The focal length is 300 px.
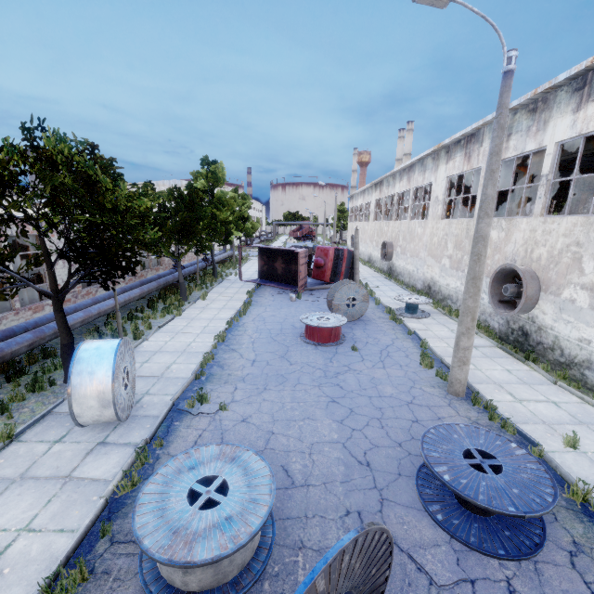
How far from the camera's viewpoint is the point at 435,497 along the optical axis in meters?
5.54

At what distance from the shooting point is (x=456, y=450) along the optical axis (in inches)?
220

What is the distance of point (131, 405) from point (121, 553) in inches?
158

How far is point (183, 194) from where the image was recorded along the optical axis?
56.2 feet

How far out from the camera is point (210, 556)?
12.3ft

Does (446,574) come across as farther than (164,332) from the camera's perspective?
No

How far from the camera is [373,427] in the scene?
296 inches

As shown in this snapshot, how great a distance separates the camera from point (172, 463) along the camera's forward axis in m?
5.13

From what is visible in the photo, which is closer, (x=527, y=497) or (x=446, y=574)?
(x=446, y=574)

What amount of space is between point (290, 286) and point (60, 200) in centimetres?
1729

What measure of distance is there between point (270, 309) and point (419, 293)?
36.5 ft

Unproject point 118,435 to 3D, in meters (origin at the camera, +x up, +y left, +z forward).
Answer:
(-3.29, 4.23, 7.04)

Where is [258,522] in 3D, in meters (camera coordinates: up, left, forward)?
(-3.17, 0.54, 4.16)

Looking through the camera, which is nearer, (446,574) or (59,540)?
(446,574)

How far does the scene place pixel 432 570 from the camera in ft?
14.4

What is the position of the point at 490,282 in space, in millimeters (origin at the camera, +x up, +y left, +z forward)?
(644, -8669, 13305)

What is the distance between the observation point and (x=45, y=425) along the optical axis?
7332mm

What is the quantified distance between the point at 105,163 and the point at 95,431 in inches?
266

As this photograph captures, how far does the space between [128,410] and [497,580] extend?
811 centimetres

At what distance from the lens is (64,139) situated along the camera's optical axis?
6.91 metres

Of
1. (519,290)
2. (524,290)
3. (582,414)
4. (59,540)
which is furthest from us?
(519,290)

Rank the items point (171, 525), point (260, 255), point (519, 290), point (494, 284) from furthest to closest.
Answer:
point (260, 255), point (494, 284), point (519, 290), point (171, 525)

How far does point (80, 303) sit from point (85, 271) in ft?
18.5
